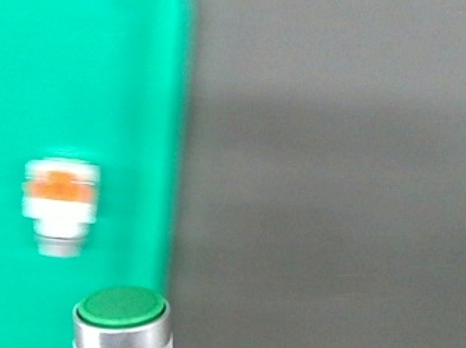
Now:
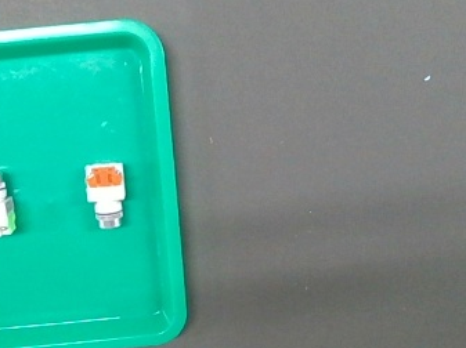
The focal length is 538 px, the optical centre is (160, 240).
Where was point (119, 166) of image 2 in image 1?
[90, 172]
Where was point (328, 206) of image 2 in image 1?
[376, 271]
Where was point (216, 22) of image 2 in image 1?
out of view
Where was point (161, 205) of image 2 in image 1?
[143, 237]
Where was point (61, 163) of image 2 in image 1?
[6, 146]
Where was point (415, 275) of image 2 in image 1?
out of view
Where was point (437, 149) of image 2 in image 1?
out of view
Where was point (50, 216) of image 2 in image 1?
out of view
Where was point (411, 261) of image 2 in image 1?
out of view
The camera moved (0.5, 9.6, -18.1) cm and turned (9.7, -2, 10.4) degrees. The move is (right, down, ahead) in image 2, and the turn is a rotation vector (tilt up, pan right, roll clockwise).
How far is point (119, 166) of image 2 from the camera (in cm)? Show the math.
In image 1: (90, 172)
Lens distortion: small
With the camera's turn undone = (90, 172) rotated by (-9.7, 2, -10.4) degrees = (106, 275)
Parallax in y = 275 − 166 = 109 px
Pixels from centre = 275 − 240 = 35 px
Depth = (focal length × move down − pixels from centre × move ahead) ÷ parallax = (538 × 9.6 − 35 × (-18.1)) ÷ 109 = (5164.8 − (-633.5)) ÷ 109 = 5798.3 ÷ 109 = 53.2 cm
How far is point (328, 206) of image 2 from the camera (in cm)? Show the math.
In image 1: (376, 271)
Lens distortion: small
With the camera's turn undone = (376, 271) rotated by (-9.7, 2, -10.4) degrees = (413, 322)
Parallax in y = 322 − 206 = 116 px
Pixels from centre = 322 − 240 = 82 px
Depth = (focal length × move down − pixels from centre × move ahead) ÷ parallax = (538 × 9.6 − 82 × (-18.1)) ÷ 116 = (5164.8 − (-1484.2)) ÷ 116 = 6649 ÷ 116 = 57.3 cm
